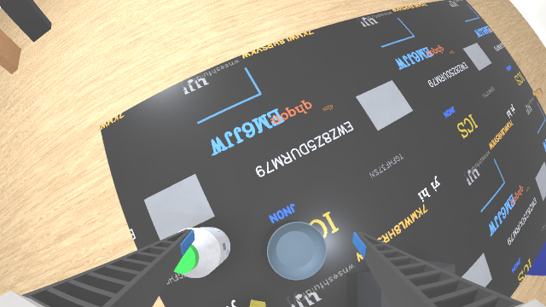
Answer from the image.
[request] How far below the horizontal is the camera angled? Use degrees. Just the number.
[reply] 74
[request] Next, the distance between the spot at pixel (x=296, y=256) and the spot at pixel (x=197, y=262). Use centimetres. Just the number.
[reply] 17
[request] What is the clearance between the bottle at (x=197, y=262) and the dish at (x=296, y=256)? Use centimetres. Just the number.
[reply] 5
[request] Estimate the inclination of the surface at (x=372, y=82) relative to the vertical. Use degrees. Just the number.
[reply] 90
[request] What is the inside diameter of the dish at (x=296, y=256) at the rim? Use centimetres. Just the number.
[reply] 8
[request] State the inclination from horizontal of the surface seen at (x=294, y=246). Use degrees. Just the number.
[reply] 0
